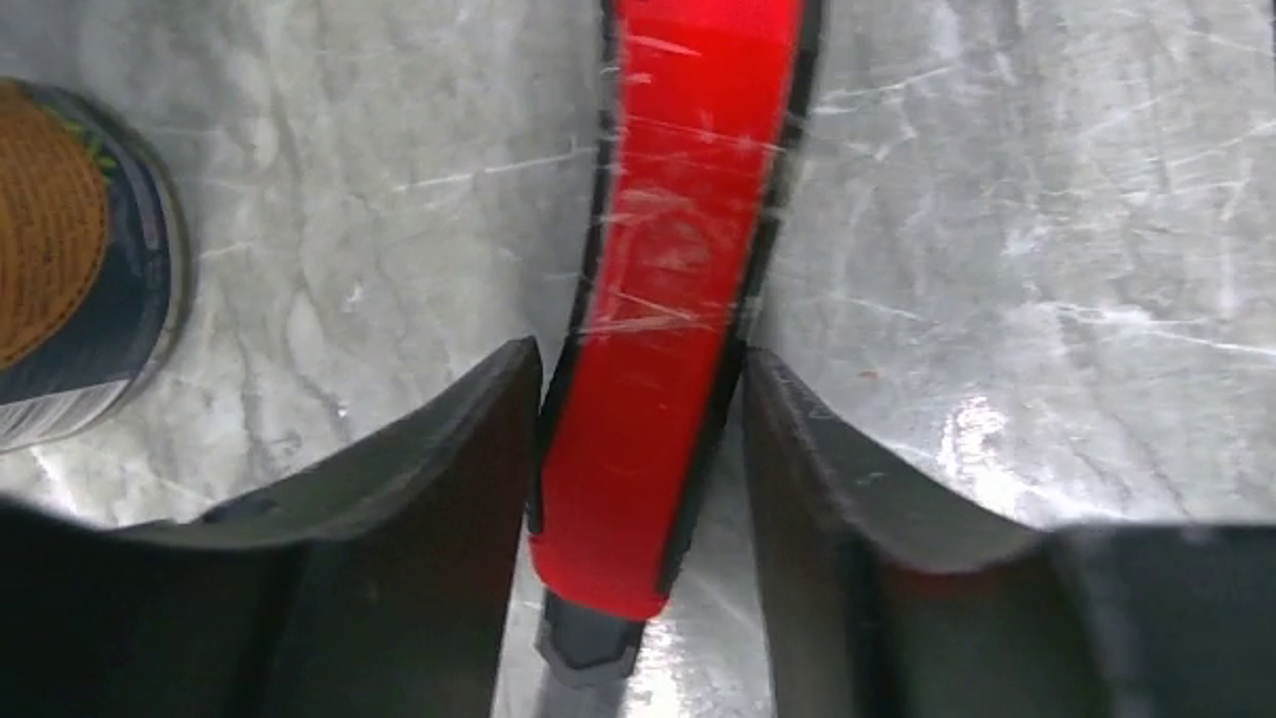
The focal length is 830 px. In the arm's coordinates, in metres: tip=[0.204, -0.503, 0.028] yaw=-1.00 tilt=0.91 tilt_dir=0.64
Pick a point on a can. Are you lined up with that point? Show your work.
Can: at (96, 273)
Where the gripper would land, going straight down: (640, 365)
Offset right in the picture ~ -0.093 m
Offset up in the picture ~ 0.016 m
Picture right, in the arm's axes = (cos(yaw), sin(yaw)) = (cos(-1.00), sin(-1.00)) = (0.540, -0.841)
Picture up, in the arm's axes = (-sin(yaw), cos(yaw)) = (0.841, 0.540)
Move = offset right * picture right + offset up * picture up = -0.093 * (0.540, -0.841) + 0.016 * (0.841, 0.540) = (-0.037, 0.087) m
New position = tip + move = (0.204, -0.503) + (-0.037, 0.087) = (0.167, -0.416) m
Distance to move = sqrt((-0.037)**2 + 0.087**2) = 0.095 m
Lined up (within 0.02 m)? 0.095 >= 0.02, so no
